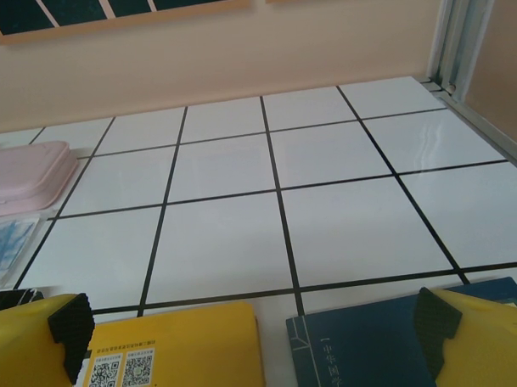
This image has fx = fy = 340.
How far do I need to slide sideways to line up with the dark blue book at (356, 353)?
[a] right 0.05 meters [b] left 0.05 meters
-> a
